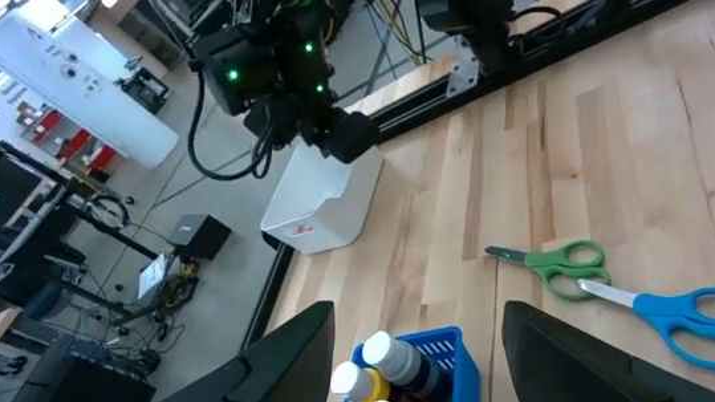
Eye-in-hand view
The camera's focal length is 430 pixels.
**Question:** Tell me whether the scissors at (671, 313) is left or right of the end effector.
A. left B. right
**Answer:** B

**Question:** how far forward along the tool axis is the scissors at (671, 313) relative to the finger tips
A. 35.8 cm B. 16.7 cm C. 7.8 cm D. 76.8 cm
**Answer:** B

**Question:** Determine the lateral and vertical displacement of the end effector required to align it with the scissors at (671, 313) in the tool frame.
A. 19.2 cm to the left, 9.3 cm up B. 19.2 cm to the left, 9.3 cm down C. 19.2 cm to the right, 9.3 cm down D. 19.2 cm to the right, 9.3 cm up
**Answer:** C

